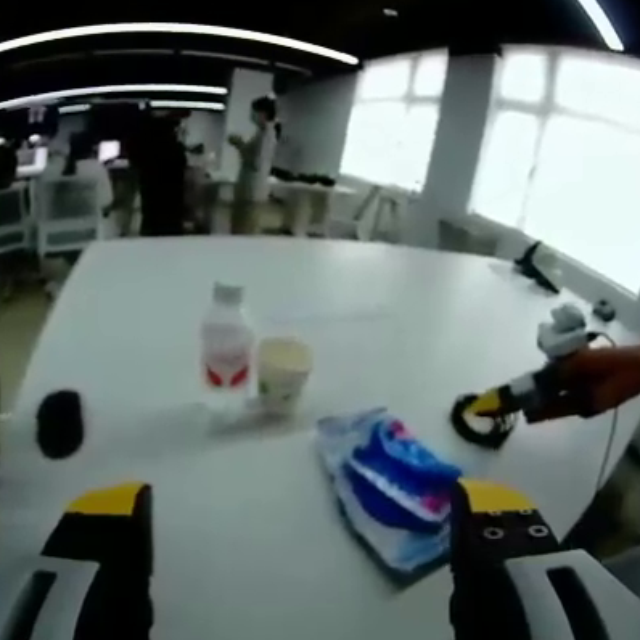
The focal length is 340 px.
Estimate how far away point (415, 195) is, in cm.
333.4
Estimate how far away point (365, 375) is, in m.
0.537
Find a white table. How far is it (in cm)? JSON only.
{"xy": [259, 597], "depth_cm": 22.8}
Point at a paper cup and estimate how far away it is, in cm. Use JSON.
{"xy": [283, 375], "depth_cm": 38.7}
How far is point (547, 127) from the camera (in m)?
1.794
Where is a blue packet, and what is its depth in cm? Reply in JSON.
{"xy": [396, 484], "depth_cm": 32.7}
